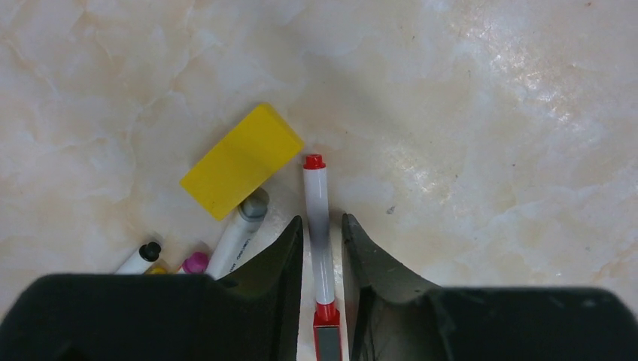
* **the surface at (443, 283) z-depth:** 15.9 centimetres
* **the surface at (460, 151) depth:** 14.0 centimetres
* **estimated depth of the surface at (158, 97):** 14.0 centimetres
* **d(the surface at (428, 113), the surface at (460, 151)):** 2.2 centimetres
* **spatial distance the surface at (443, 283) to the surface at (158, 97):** 15.8 centimetres
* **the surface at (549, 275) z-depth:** 15.5 centimetres
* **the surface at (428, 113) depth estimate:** 13.6 centimetres
